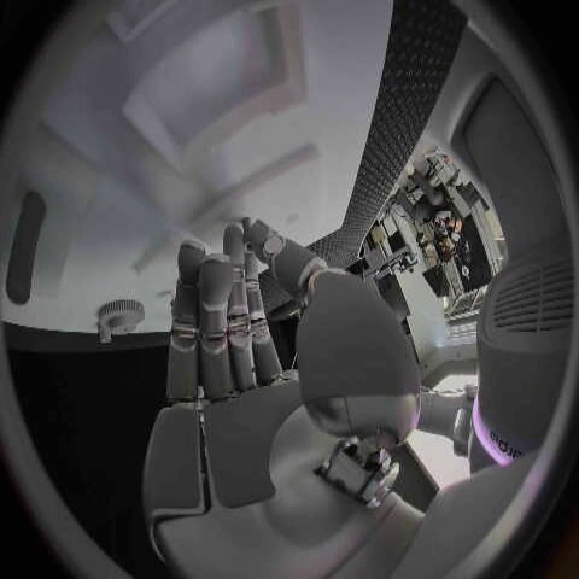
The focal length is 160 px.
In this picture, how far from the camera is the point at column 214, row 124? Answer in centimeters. 6.2cm
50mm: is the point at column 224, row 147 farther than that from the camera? yes
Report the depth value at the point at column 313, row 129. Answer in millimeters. 88mm
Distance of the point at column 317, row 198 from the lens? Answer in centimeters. 16.0cm
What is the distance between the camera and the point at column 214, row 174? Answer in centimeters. 8.7cm
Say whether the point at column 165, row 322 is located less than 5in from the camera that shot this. no
